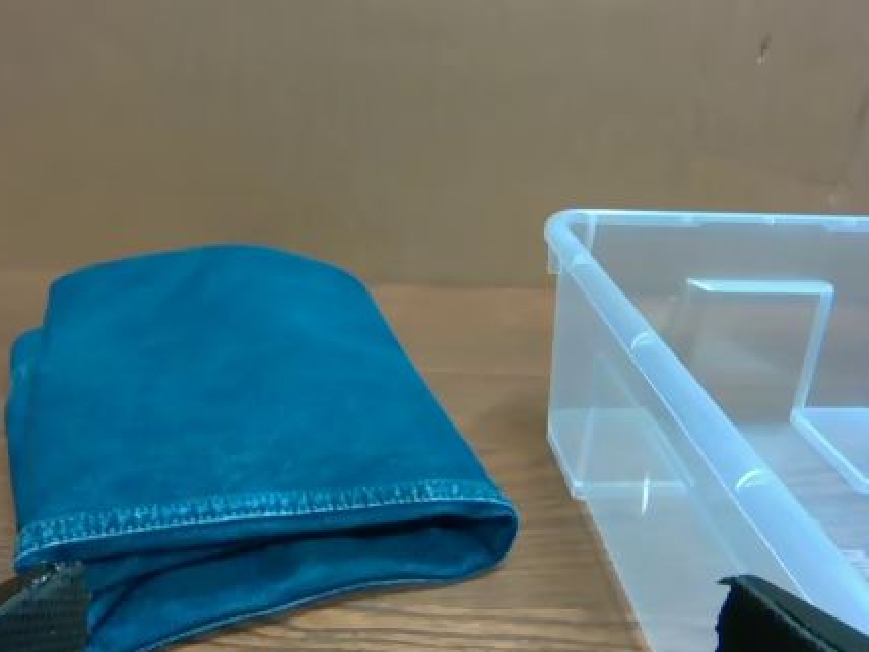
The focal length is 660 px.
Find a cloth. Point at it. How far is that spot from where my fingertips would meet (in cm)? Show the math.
Where the fingertips would meet: pixel (394, 600), depth ≈ 9.5 cm
Cloth: pixel (246, 470), depth ≈ 28.4 cm
Ahead = object depth - fingertip depth = 28.4 - 9.5 = 18.9 cm
Right of the fingertips ≈ -6.6 cm
Down from the fingertips ≈ 1.1 cm
Straight-line distance = √(ahead² + right² + down²) = √(18.9² + (-6.6)² + 1.1²) = 20.0 cm
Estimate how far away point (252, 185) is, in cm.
57.9
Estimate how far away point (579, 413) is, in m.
0.346
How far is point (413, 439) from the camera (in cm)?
32.0
